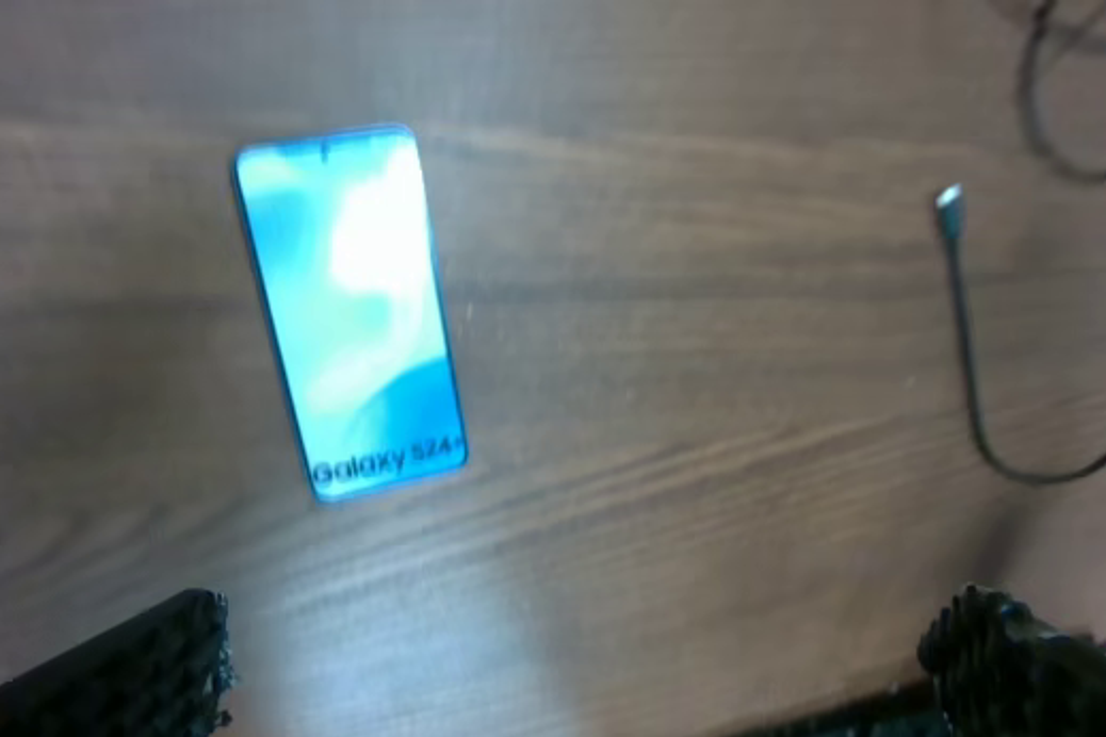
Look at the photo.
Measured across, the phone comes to 75 millimetres.
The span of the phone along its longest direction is 158 millimetres.
